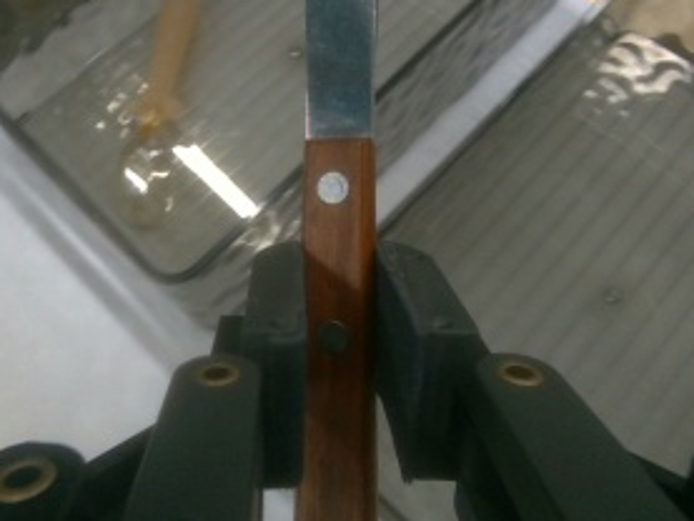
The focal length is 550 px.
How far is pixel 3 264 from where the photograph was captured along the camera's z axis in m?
0.23

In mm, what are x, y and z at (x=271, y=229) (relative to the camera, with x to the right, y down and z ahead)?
(-25, -10, 174)

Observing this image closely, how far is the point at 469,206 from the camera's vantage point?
248 millimetres

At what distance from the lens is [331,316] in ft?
0.28

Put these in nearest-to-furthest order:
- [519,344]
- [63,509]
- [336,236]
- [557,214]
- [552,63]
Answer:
1. [63,509]
2. [336,236]
3. [519,344]
4. [557,214]
5. [552,63]

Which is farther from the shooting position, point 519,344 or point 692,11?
point 692,11

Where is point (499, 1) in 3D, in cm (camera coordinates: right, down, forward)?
(5.8, -9.9, 21.2)

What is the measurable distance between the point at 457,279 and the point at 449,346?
0.17 metres

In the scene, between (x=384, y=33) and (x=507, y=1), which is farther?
(x=384, y=33)

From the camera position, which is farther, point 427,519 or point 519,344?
point 519,344

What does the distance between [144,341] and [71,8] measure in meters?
0.17

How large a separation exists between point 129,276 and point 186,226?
0.109 feet

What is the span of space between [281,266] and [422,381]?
0.095 ft

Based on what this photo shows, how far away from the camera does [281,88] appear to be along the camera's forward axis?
26.4 cm

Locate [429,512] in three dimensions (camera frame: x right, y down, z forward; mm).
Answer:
(29, 92, 204)

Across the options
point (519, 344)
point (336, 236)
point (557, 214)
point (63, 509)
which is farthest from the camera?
point (557, 214)

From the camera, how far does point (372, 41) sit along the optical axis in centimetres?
8.9

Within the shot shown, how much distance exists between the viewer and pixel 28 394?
20.9 centimetres

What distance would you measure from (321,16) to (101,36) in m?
0.23

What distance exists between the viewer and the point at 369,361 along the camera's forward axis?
8.7 cm

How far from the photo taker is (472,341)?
7.3 centimetres

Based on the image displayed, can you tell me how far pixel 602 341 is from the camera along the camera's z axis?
0.23 m

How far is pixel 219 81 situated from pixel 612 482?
0.25m
